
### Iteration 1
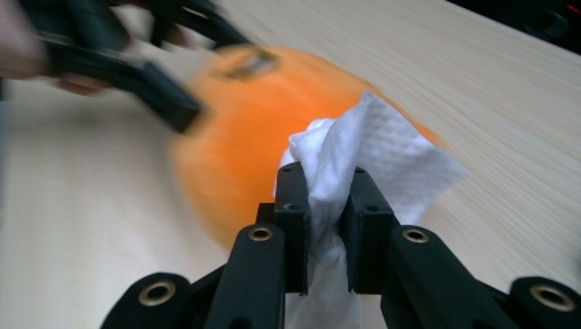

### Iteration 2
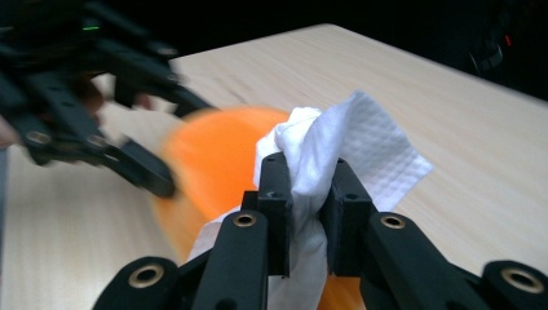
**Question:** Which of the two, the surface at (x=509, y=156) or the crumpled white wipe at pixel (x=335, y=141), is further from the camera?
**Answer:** surface at (x=509, y=156)

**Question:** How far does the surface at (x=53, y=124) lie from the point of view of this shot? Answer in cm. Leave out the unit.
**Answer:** 14.2

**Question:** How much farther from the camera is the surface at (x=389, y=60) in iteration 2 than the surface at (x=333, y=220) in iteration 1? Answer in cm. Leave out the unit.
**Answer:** 40.5

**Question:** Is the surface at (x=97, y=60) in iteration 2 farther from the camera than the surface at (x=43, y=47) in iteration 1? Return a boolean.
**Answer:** True

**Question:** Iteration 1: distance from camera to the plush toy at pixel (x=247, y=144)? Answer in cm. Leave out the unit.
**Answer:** 11.8

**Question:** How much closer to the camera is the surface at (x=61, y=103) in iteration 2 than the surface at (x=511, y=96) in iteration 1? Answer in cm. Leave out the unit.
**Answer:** 16.5

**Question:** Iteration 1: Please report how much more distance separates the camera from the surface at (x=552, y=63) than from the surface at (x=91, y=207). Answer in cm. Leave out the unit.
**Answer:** 15.3

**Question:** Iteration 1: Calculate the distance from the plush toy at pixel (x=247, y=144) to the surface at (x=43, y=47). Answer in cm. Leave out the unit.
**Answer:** 9.5

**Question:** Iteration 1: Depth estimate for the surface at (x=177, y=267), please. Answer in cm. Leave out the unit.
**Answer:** 17.4

